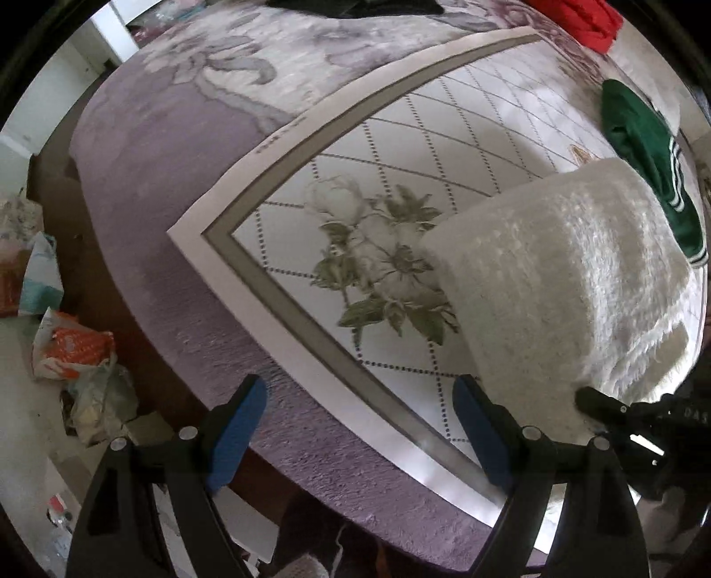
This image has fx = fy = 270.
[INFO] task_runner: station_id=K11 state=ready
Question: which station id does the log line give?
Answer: The station id is K11.

Question: camera to pixel (559, 130) distance pls
In inches, please. Digits only.
Answer: 10.0

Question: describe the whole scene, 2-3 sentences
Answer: A wrist or gripper camera looks down at a purple and white cover with printed flowers and a dotted diamond grid. A fuzzy cream cloth lies on the right, with a green fabric item with white stripes and something red beyond it. Plastic bags and other clutter sit off to the left, and the black gripper fingers with blue pads come in from the bottom.

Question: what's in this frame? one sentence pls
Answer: A gripper with two dark fingers is over a floral-patterned cover that has a folded cream cloth on it, with green and red fabric near the top right.

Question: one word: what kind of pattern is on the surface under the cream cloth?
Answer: Floral

